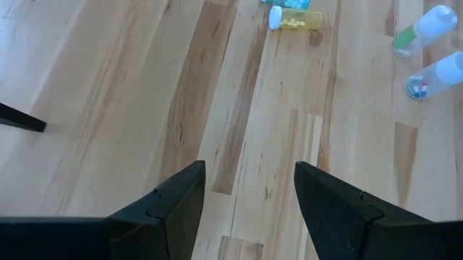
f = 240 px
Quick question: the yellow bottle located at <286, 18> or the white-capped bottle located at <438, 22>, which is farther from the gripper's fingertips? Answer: the white-capped bottle
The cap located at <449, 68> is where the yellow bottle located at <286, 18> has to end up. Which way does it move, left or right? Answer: right
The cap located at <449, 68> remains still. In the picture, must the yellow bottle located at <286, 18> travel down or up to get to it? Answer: down
